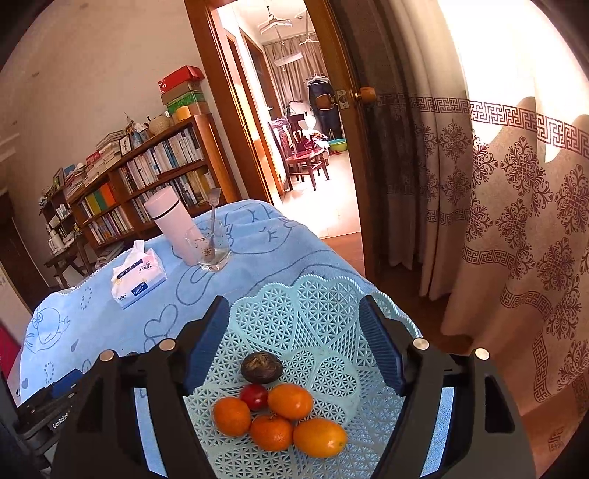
Estimate depth: pixel <329, 136>. [centimetres]
418.6
i need the depth for pixel <279, 248>
[centimetres]
38.4
Check whether the distance from the camera to pixel <162, 200> is below 20 cm.
No.
